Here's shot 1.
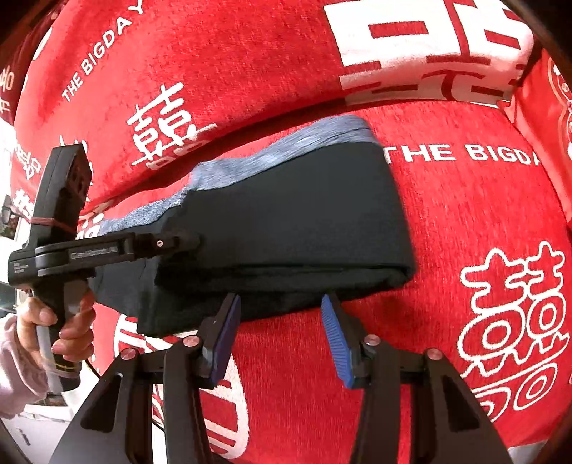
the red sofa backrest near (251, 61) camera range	198 mm
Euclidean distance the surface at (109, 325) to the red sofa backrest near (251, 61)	506 mm
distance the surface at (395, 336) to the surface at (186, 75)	383 mm
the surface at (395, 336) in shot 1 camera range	146 mm
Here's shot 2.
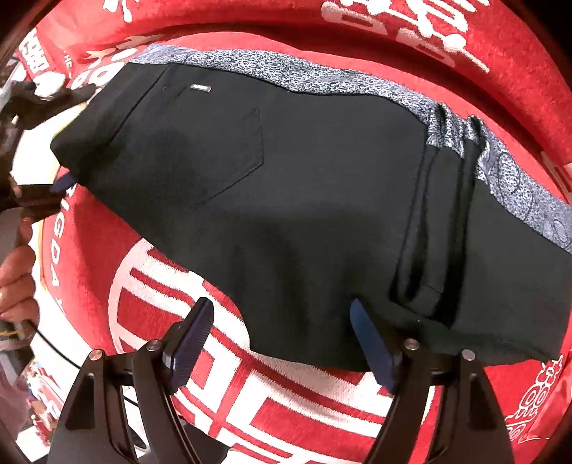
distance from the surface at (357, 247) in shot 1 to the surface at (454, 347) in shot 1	120 mm
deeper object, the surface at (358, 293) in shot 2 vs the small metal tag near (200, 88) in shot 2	The small metal tag near (200, 88) in shot 2
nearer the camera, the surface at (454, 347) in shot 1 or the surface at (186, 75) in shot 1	The surface at (454, 347) in shot 1
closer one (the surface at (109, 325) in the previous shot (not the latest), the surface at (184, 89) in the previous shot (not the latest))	The surface at (184, 89) in the previous shot (not the latest)
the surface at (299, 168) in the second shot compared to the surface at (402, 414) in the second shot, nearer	The surface at (402, 414) in the second shot
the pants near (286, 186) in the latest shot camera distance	138 mm
